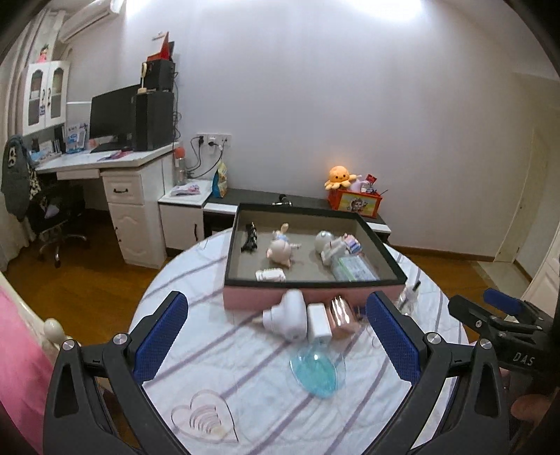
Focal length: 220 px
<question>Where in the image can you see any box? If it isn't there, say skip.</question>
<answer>(311, 298)</answer>
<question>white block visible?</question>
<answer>yes</answer>
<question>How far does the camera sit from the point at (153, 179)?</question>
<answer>1.092 meters</answer>
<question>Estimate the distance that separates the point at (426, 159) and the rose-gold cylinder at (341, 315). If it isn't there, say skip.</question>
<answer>1.707 meters</answer>
